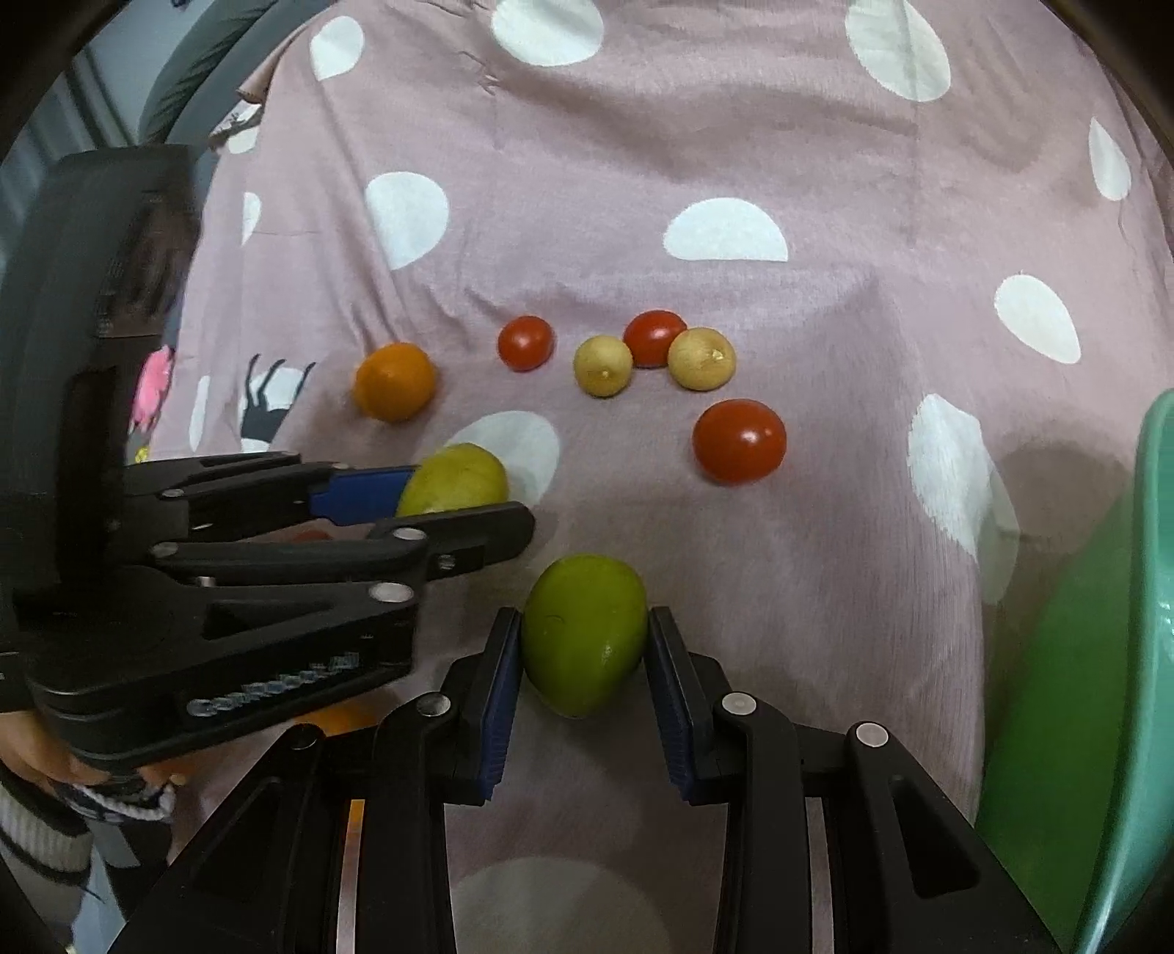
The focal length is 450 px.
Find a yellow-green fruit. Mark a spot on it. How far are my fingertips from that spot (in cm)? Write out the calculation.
Where the fingertips would meet: at (588, 626), depth ≈ 12.9 cm
Yellow-green fruit: at (462, 475), depth ≈ 13.6 cm
Forward = object depth - fingertip depth = 13.6 - 12.9 = 0.7 cm
Right of the fingertips ≈ -3.9 cm
Down from the fingertips ≈ -4.5 cm
Distance = √(forward² + right² + down²) = √(0.7² + (-3.9)² + (-4.5)²) = 6.0 cm
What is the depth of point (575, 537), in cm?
15.9
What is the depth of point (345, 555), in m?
0.085
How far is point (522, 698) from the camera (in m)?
0.128
